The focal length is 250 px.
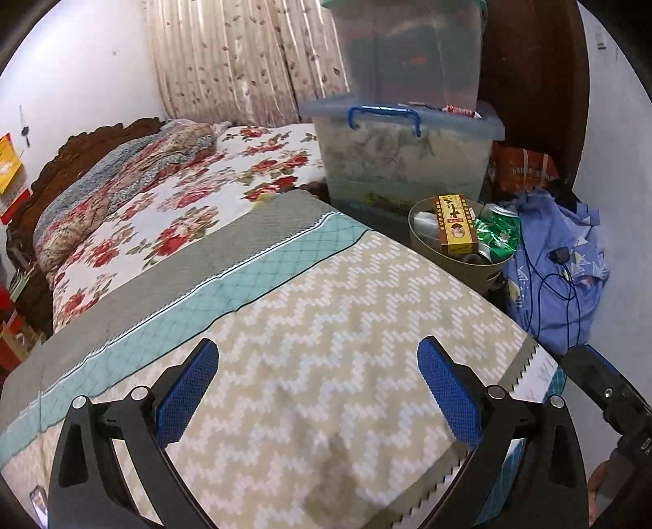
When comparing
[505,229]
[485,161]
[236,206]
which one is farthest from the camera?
[236,206]

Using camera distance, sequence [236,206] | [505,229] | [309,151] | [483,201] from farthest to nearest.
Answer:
1. [309,151]
2. [483,201]
3. [236,206]
4. [505,229]

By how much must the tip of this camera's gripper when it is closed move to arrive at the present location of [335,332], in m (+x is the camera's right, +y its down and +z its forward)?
(0.017, 0.029, 0.135)

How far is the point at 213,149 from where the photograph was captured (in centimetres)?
124.4

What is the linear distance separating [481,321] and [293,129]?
125.7cm

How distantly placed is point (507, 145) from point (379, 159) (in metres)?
0.917

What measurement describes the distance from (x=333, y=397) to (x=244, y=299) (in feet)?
0.578

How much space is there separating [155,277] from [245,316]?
0.242 meters

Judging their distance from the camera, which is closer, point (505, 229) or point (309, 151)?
point (505, 229)

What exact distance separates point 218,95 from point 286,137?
2.546 ft

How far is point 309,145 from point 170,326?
0.942 meters

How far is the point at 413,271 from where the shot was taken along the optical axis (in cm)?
31.4

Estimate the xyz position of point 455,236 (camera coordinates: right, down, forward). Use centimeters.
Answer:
(19.8, -5.5, 32.6)

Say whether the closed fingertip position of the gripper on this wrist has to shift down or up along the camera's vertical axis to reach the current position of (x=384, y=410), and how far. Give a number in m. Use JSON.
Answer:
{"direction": "down", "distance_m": 0.089}

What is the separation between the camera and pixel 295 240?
40.8 cm

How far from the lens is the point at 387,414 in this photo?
193mm

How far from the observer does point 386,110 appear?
0.383 m

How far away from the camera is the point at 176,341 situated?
0.911ft

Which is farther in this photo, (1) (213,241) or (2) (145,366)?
(1) (213,241)

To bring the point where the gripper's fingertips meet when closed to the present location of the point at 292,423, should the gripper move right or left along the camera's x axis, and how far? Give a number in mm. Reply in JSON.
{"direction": "left", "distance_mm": 25}

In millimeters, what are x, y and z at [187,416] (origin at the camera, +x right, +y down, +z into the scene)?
(-50, 54, 73)

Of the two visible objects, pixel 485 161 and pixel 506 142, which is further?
pixel 506 142

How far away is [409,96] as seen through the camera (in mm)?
419

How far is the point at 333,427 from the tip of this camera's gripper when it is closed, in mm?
117

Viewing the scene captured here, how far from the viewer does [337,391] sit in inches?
8.51

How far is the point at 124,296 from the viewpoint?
1.202 ft

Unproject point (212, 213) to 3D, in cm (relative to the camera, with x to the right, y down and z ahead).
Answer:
(-31.6, -17.8, 67.5)
